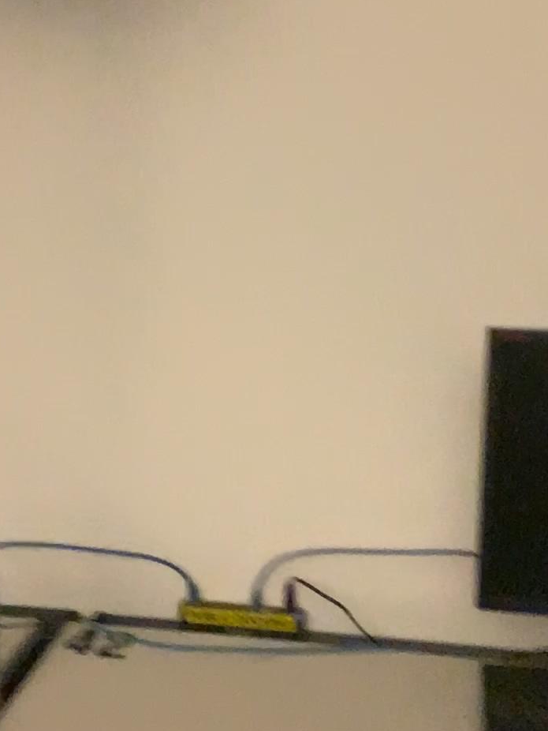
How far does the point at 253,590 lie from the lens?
196 cm

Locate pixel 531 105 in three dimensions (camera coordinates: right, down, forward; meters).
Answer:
(0.36, -0.36, 1.72)

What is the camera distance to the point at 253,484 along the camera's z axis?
192 cm

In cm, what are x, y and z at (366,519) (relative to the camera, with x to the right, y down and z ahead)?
(14, 23, 191)

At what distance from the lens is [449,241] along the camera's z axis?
70.2 inches

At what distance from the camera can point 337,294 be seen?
1.83m

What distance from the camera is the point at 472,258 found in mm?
1785

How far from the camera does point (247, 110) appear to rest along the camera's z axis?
1785 millimetres

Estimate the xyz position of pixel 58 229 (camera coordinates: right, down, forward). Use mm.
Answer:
(-321, -203, 1869)

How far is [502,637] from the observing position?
1851 millimetres

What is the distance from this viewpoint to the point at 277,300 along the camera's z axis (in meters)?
1.85

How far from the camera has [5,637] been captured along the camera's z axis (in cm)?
187
